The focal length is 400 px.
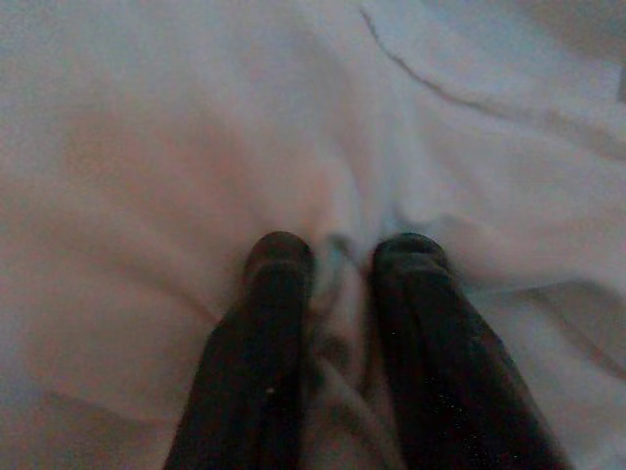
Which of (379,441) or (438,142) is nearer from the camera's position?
(379,441)

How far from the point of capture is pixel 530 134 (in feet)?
0.299

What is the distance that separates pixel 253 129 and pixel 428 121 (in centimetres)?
4.1

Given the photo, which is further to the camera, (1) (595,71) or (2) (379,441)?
(1) (595,71)

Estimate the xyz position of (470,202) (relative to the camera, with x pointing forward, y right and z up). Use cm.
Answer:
(9.2, 3.6, 0.8)

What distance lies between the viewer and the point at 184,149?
87mm

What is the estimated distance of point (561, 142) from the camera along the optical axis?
0.090m

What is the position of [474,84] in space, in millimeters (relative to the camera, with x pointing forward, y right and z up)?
(90, 36, 35)

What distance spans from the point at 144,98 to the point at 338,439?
7.9 cm

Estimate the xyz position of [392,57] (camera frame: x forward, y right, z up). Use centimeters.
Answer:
(8.9, 1.7, 4.1)

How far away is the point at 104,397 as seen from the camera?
0.078 m

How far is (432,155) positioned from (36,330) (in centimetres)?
9.3

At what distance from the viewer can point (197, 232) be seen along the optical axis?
88mm

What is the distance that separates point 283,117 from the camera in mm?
88

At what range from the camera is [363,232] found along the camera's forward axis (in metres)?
0.089

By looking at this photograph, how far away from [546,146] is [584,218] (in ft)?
0.061

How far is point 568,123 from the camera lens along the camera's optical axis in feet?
0.294

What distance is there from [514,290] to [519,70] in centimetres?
5.3

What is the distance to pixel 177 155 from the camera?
3.41 inches

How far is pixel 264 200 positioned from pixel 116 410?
0.175 ft
